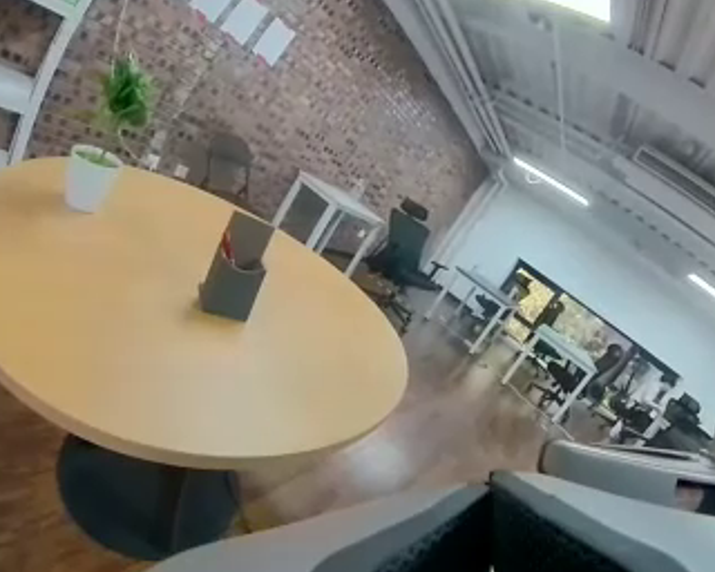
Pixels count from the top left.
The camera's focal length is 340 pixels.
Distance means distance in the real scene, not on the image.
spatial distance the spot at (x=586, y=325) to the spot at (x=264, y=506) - 4.4 meters
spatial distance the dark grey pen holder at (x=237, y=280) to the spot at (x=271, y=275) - 0.3 meters
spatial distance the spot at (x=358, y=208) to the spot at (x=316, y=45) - 1.5 meters
